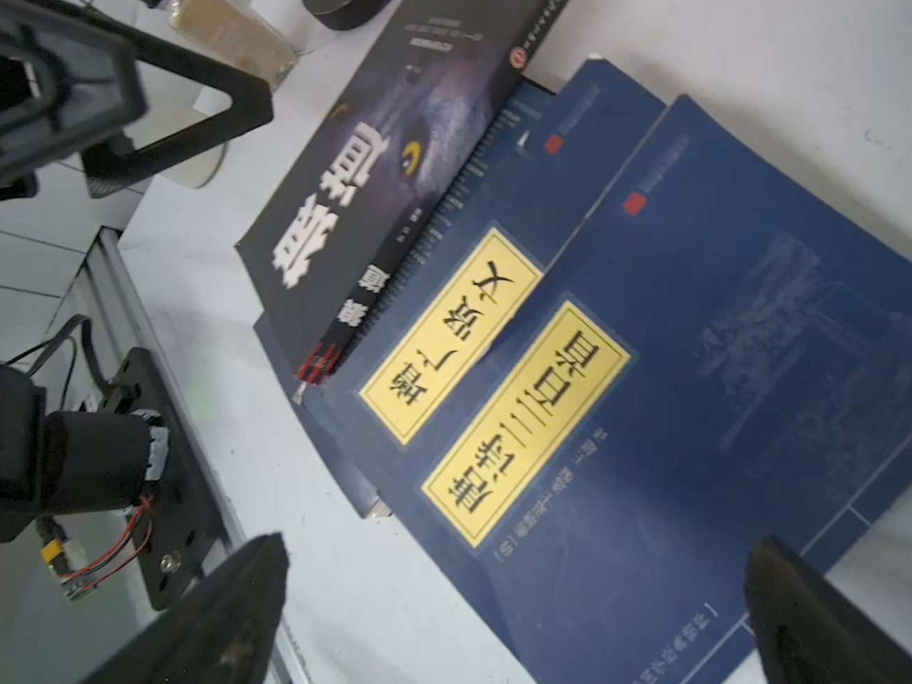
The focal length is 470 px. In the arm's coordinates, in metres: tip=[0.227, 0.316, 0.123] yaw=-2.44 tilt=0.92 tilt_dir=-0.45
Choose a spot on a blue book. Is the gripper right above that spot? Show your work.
Blue book: pixel (727, 378)
Going straight down, the gripper lands at: (626, 529)
Gap right in the picture ≈ 0.037 m
Gap up in the picture ≈ 0.044 m
Picture right, in the arm's axes = (cos(yaw), sin(yaw)) = (cos(-2.44), sin(-2.44)) = (-0.764, -0.645)
Picture up, in the arm's axes = (-sin(yaw), cos(yaw)) = (0.645, -0.764)
Move = gap right * picture right + gap up * picture up = 0.037 * (-0.764, -0.645) + 0.044 * (0.645, -0.764) = (0.000, -0.057) m
Target = tip + move = (0.227, 0.316) + (0.000, -0.057) = (0.227, 0.259) m
Distance to move = sqrt(0.000^2 + (-0.057)^2) = 0.057 m
Lined up (within 0.02 m)? 0.057 >= 0.02, so no
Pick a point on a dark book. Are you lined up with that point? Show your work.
Dark book: pixel (333, 231)
Going straight down, the gripper lands at: (626, 529)
Gap right in the picture ≈ -0.141 m
Gap up in the picture ≈ 0.128 m
Picture right, in the arm's axes = (cos(yaw), sin(yaw)) = (cos(-2.44), sin(-2.44)) = (-0.764, -0.645)
Picture up, in the arm's axes = (-sin(yaw), cos(yaw)) = (0.645, -0.764)
Move = gap right * picture right + gap up * picture up = -0.141 * (-0.764, -0.645) + 0.128 * (0.645, -0.764) = (0.190, -0.007) m
Target = tip + move = (0.227, 0.316) + (0.190, -0.007) = (0.417, 0.309) m
Distance to move = sqrt(0.190^2 + (-0.007)^2) = 0.190 m
Lined up (within 0.02 m)? 0.190 >= 0.02, so no
